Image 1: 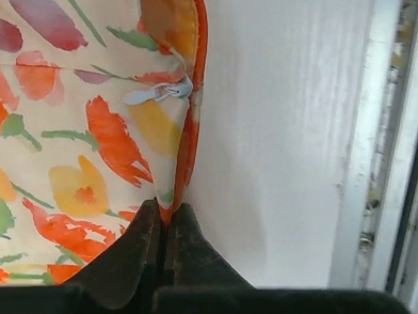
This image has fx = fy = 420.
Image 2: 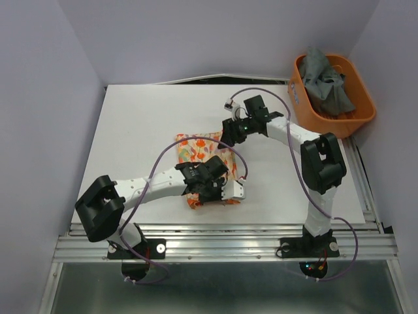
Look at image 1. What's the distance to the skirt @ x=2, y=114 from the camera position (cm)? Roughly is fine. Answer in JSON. {"result_cm": 17}
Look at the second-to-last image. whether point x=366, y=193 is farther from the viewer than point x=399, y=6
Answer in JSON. {"result": true}
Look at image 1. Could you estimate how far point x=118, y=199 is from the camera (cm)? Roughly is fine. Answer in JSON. {"result_cm": 17}
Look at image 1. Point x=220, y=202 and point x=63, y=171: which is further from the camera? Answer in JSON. {"result": "point x=220, y=202"}
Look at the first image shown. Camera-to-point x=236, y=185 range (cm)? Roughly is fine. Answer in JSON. {"result_cm": 20}
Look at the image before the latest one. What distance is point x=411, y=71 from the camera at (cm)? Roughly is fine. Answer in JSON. {"result_cm": 18}
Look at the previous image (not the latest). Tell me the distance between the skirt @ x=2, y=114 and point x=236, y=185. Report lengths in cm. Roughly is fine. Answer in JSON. {"result_cm": 11}
